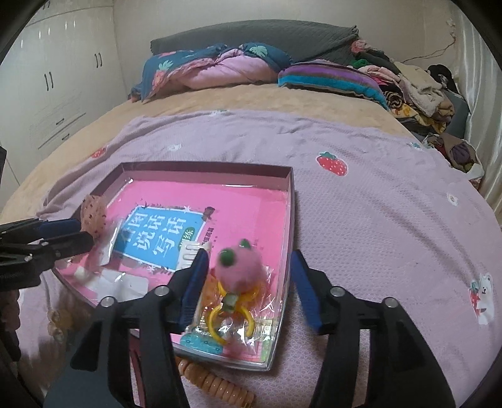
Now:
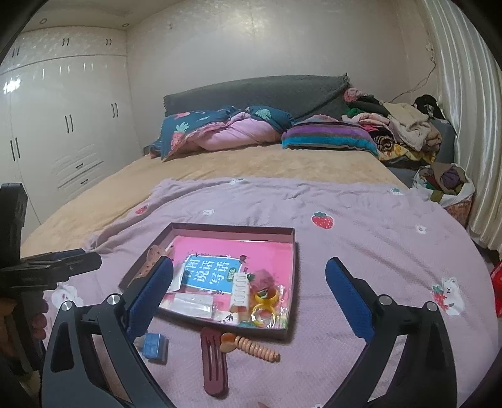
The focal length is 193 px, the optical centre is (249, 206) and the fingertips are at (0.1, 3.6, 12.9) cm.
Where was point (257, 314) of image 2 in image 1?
[219, 321]
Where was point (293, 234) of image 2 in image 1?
[291, 177]
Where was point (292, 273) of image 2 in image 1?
[287, 244]
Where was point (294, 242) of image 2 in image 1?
[292, 190]
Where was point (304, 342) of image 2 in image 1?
[301, 377]
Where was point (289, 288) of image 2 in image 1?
[281, 272]
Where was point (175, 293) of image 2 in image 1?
[102, 270]
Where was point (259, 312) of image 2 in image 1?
[224, 315]
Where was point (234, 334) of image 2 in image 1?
[179, 357]
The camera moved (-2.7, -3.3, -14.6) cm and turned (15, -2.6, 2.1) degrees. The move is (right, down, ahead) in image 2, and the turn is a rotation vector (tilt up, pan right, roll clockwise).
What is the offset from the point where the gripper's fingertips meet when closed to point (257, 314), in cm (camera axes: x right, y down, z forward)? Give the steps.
Same point in image 1: (219, 321)
Lens distortion: significant, but it mostly cancels in the depth
Corrected for the turn = (219, 321) rotated by (-15, 2.6, -2.1) degrees = (228, 404)
Parallax in y = 404 − 314 = 90 px
Pixels from centre = 404 − 206 = 198 px
Depth = (focal length × move down − pixels from centre × move ahead) / parallax = (193 × (-3.3) − 198 × (-14.6)) / 90 = (-636.9 − (-2890.8)) / 90 = 2253.9 / 90 = 25.0 cm
Right of the camera ≈ 1.1 cm
Down from the camera ≈ 15.9 cm
Offset = (right, down, depth) − fingertips = (1.1, 15.9, 25.0) − (0.1, 3.6, 12.9) = (1.0, 12.3, 12.1) cm
Is that point where the fingertips would close? no
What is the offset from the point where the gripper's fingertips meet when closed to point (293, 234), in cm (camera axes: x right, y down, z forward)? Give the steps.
Same point in image 1: (291, 177)
Lens distortion: small
Corrected for the turn = (291, 177) rotated by (-15, 2.6, -2.1) degrees = (300, 226)
Parallax in y = 226 − 234 = -8 px, too small to triangulate
Estimated depth ≈ 37.7 cm
Right of the camera ≈ 8.9 cm
Down from the camera ≈ 5.7 cm
Offset = (right, down, depth) − fingertips = (8.9, 5.7, 37.7) − (0.1, 3.6, 12.9) = (8.8, 2.1, 24.8) cm
Is that point where the fingertips would close? no
